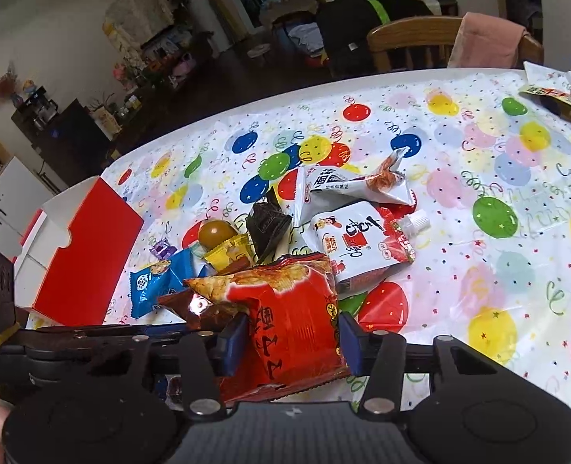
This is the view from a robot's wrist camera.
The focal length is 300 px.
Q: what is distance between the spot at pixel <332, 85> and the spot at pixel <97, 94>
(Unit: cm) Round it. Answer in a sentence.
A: A string stretched from the spot at pixel <332, 85> to the spot at pixel <97, 94> would measure 293 cm.
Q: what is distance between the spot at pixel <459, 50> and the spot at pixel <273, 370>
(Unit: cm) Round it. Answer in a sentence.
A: A string stretched from the spot at pixel <459, 50> to the spot at pixel <273, 370> would measure 77 cm.
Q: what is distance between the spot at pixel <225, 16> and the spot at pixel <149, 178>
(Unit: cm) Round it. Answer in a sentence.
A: A string stretched from the spot at pixel <225, 16> to the spot at pixel <149, 178> would measure 455 cm.
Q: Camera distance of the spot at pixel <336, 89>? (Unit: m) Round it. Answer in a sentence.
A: Looking through the camera, the spot at pixel <336, 89> is about 0.45 m away.
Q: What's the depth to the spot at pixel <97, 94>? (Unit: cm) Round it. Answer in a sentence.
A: The estimated depth of the spot at pixel <97, 94> from the camera is 231 cm.
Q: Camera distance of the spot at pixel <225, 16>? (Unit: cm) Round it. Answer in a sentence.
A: The spot at pixel <225, 16> is at a depth of 363 cm.
